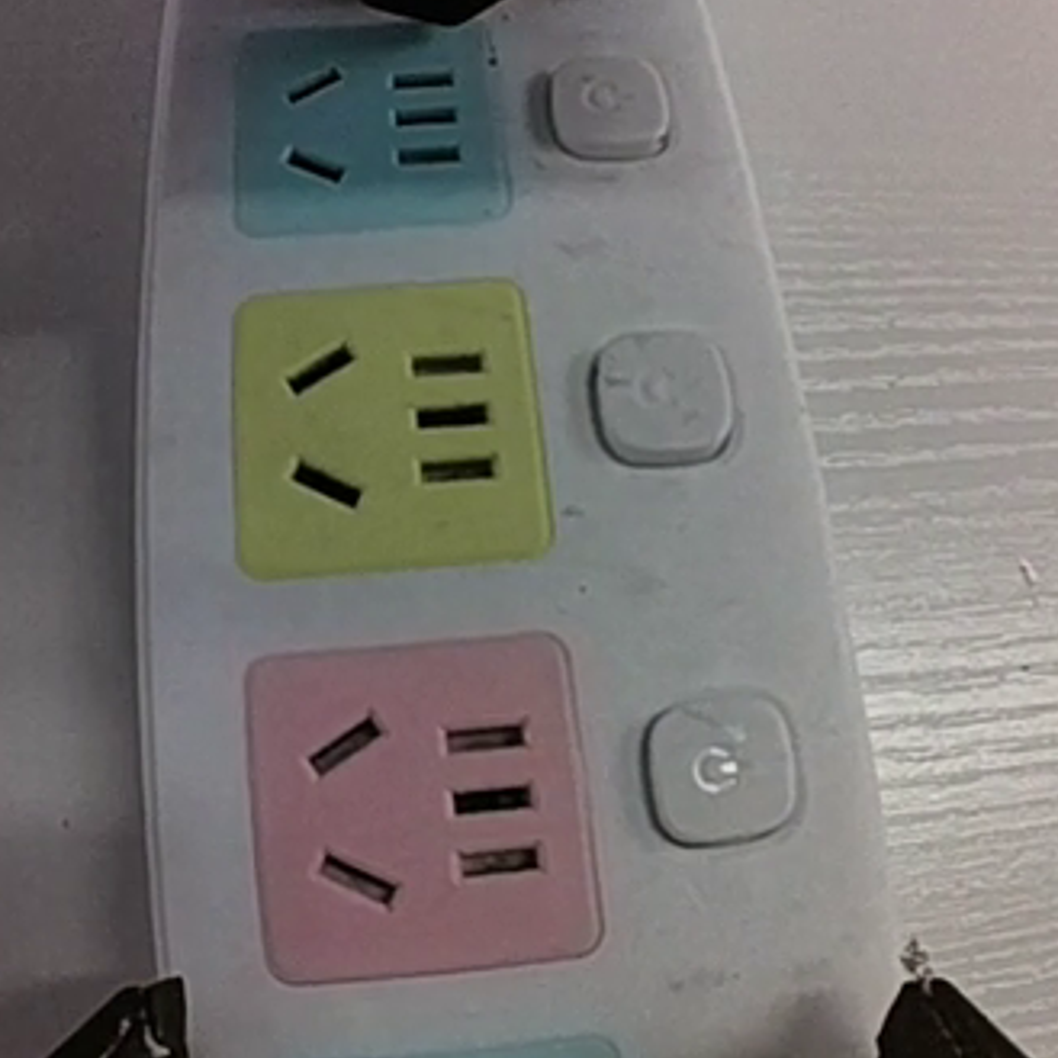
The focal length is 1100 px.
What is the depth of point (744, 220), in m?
0.131
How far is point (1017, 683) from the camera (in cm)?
14.8
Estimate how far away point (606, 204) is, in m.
0.130
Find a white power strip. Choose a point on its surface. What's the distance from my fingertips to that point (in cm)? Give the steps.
Where the fingertips would meet: pixel (535, 1056), depth ≈ 9.3 cm
White power strip: pixel (522, 918), depth ≈ 10.2 cm
Ahead = object depth - fingertip depth = 10.2 - 9.3 = 0.9 cm
Right of the fingertips ≈ -0.1 cm
Down from the fingertips ≈ -1.1 cm
Straight-line distance = √(ahead² + right² + down²) = √(0.9² + (-0.1)² + (-1.1)²) = 1.4 cm
